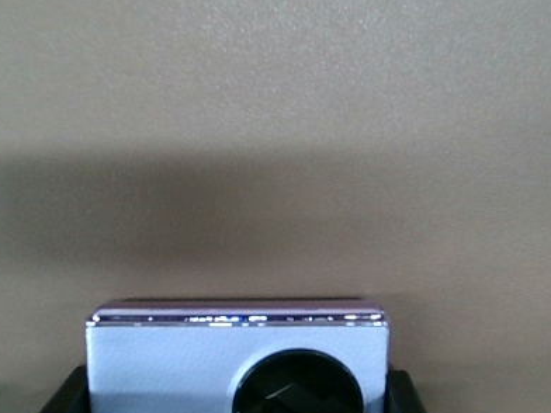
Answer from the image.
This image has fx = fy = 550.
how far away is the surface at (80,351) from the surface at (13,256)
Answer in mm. 31 mm
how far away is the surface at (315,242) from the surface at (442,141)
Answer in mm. 42 mm
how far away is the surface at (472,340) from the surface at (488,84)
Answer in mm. 69 mm
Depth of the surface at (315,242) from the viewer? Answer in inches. 5.7 in
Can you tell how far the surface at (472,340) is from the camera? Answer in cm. 15.1 cm
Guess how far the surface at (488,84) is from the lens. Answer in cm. 13.9 cm
